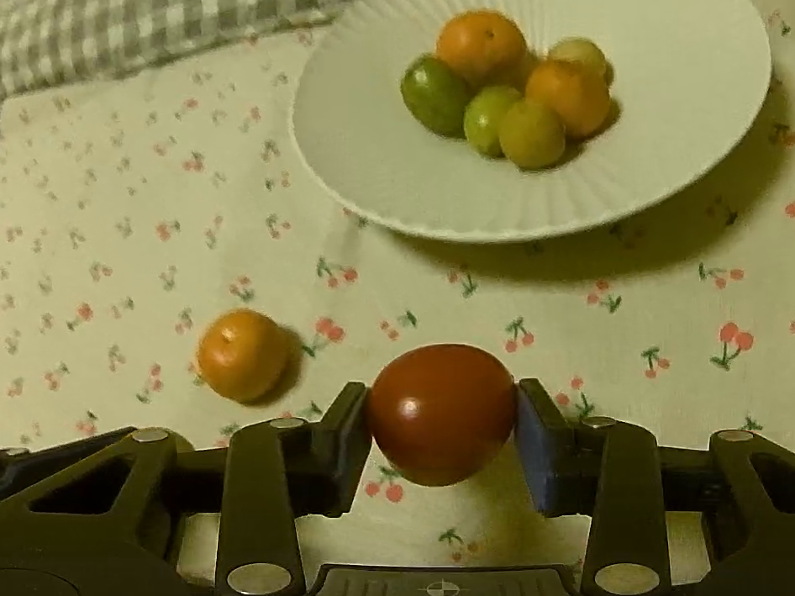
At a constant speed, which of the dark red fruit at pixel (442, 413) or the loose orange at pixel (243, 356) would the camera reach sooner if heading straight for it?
the dark red fruit
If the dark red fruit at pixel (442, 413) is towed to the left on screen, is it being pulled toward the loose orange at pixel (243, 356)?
yes
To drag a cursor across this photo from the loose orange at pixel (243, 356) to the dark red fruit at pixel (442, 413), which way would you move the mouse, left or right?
right
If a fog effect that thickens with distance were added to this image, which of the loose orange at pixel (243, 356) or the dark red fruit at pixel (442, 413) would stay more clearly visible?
the dark red fruit
